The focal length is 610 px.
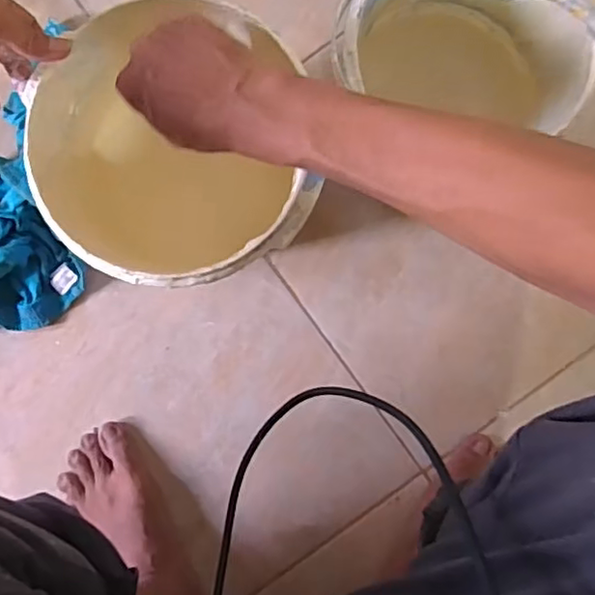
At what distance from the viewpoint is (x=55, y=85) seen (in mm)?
414

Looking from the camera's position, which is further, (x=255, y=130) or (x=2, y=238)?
(x=2, y=238)

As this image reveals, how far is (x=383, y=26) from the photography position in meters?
0.563

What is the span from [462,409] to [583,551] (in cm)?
32.6

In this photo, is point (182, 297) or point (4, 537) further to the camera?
point (182, 297)

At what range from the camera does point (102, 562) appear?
1.418 feet

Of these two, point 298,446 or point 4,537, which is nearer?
point 4,537

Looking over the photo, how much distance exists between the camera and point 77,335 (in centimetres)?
59.1

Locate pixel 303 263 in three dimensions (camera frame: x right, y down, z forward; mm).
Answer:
(4, -36, 603)

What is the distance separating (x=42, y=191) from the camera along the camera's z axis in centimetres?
41.2

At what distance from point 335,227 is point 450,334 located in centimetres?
14.9

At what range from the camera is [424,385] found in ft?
1.987

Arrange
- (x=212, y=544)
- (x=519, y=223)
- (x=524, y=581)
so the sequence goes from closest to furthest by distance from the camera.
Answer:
(x=519, y=223), (x=524, y=581), (x=212, y=544)

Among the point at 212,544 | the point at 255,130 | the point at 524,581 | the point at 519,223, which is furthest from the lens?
the point at 212,544

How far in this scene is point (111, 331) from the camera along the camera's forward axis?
59.4 cm

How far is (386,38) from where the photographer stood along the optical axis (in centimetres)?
56.7

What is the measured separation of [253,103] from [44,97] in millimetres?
172

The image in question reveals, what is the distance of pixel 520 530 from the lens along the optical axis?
1.013 ft

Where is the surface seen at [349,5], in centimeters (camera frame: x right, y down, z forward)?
(3.7, -21.2, 42.6)

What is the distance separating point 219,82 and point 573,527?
284 millimetres

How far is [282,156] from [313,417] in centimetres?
33.9

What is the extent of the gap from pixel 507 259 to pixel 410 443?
1.152 feet

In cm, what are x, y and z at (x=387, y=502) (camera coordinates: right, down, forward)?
(8.1, 18.8, 60.3)
